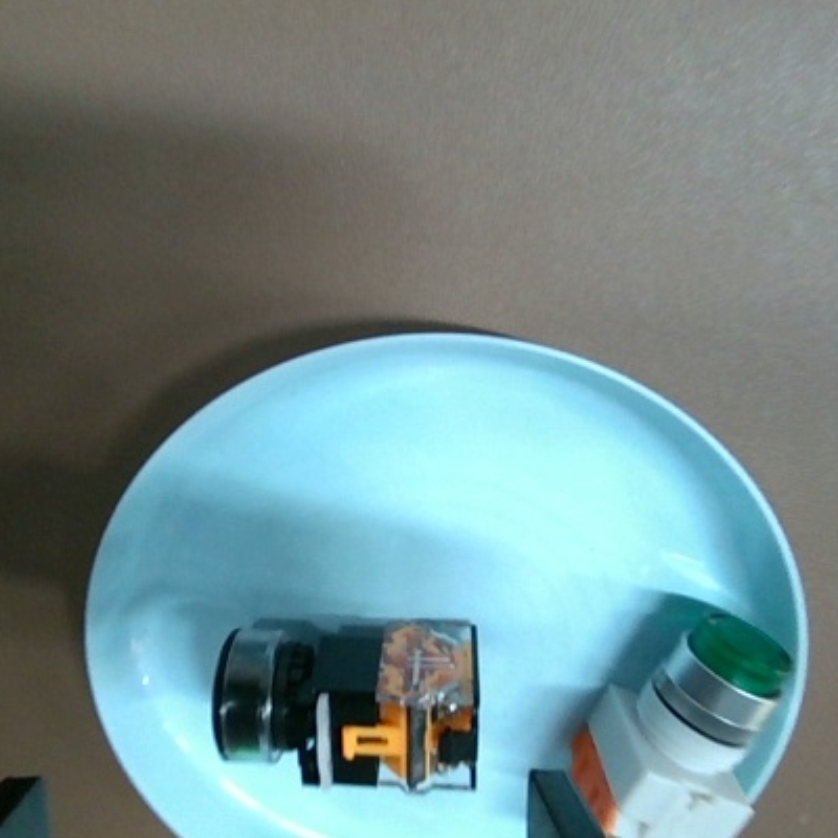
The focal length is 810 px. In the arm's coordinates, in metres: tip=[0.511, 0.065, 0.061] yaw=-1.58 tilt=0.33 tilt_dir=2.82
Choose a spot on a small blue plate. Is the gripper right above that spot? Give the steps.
Small blue plate: at (443, 457)
Spot straight below the gripper: (319, 666)
Offset right in the image ≈ 0.031 m
Offset up in the image ≈ 0.046 m
Image right, in the arm's axes = (cos(yaw), sin(yaw)) = (cos(-1.58), sin(-1.58)) = (-0.009, -1.000)
Image up, in the arm's axes = (-sin(yaw), cos(yaw)) = (1.000, -0.009)
Move = offset right × image right + offset up × image up = 0.031 × (-0.009, -1.000) + 0.046 × (1.000, -0.009) = (0.046, -0.031) m
Target = tip + move = (0.511, 0.065) + (0.046, -0.031) = (0.557, 0.034) m
Length of the move = √(0.046² + (-0.031)²) = 0.055 m
Lined up (within 0.02 m)? 0.055 ≥ 0.02, so no
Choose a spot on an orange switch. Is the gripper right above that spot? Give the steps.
Orange switch: at (353, 702)
Spot straight below the gripper: (319, 666)
Offset right in the image ≈ 0.009 m
Offset up in the image ≈ -0.005 m
Image right, in the arm's axes = (cos(yaw), sin(yaw)) = (cos(-1.58), sin(-1.58)) = (-0.009, -1.000)
Image up, in the arm's axes = (-sin(yaw), cos(yaw)) = (1.000, -0.009)
Move = offset right × image right + offset up × image up = 0.009 × (-0.009, -1.000) + (-0.005) × (1.000, -0.009) = (-0.005, -0.009) m
Target = tip + move = (0.511, 0.065) + (-0.005, -0.009) = (0.506, 0.056) m
Length of the move = √((-0.005)² + (-0.009)²) = 0.010 m
Lined up (within 0.02 m)? 0.010 < 0.02, so yes
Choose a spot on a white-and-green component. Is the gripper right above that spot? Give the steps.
White-and-green component: at (692, 725)
Spot straight below the gripper: (319, 666)
Offset right in the image ≈ 0.092 m
Offset up in the image ≈ -0.013 m
Image right, in the arm's axes = (cos(yaw), sin(yaw)) = (cos(-1.58), sin(-1.58)) = (-0.009, -1.000)
Image up, in the arm's axes = (-sin(yaw), cos(yaw)) = (1.000, -0.009)
Move = offset right × image right + offset up × image up = 0.092 × (-0.009, -1.000) + (-0.013) × (1.000, -0.009) = (-0.014, -0.092) m
Target = tip + move = (0.511, 0.065) + (-0.014, -0.092) = (0.497, -0.027) m
Length of the move = √((-0.014)² + (-0.092)²) = 0.093 m
Lined up (within 0.02 m)? 0.093 ≥ 0.02, so no
